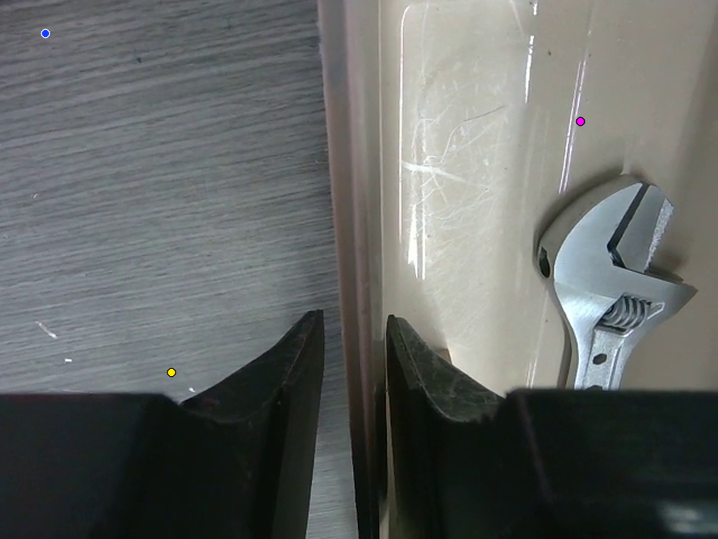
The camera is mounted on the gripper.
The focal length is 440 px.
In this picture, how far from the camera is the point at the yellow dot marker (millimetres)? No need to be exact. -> 205 millimetres
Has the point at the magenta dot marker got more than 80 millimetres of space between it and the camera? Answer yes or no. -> yes
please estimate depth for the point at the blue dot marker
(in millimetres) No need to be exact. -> 135 millimetres
